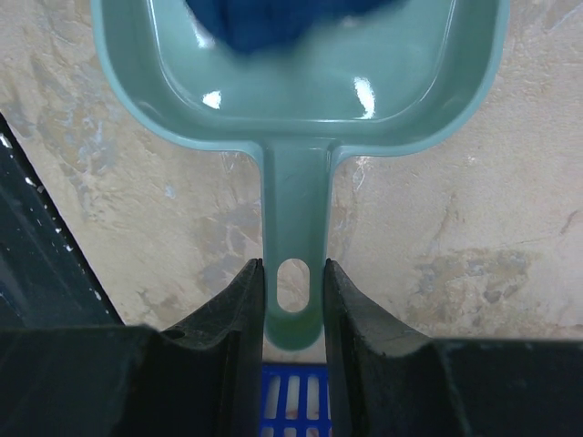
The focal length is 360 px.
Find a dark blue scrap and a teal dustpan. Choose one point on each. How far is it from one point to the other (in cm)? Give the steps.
Dark blue scrap: at (274, 23), depth ≈ 13.6 cm
Teal dustpan: at (301, 100), depth ≈ 14.9 cm
Offset across the image ≈ 2.8 cm
Depth offset = 14.9 - 13.6 = 1.3 cm
Straight-line distance = sqrt(offset across the image^2 + depth offset^2) = sqrt(2.8^2 + 1.3^2) = 3.1 cm
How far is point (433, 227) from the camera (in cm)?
22.4
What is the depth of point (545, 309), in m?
0.267
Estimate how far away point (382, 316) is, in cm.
8.9
